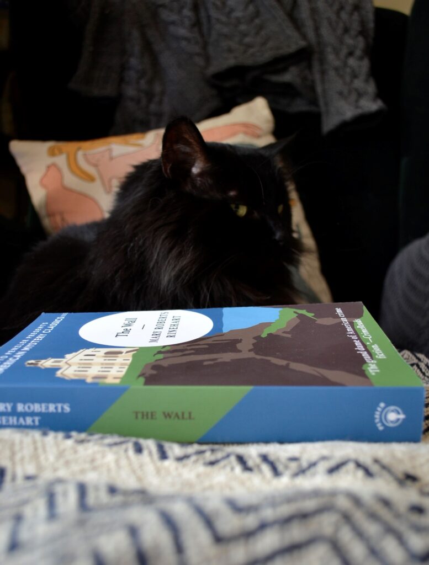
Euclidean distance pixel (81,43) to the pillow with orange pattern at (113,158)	23.8 centimetres.
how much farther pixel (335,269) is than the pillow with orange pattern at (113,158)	14.1 centimetres.
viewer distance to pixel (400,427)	38.0 centimetres.
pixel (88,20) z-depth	92.7 centimetres.
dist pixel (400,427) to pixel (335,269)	63.2 centimetres.
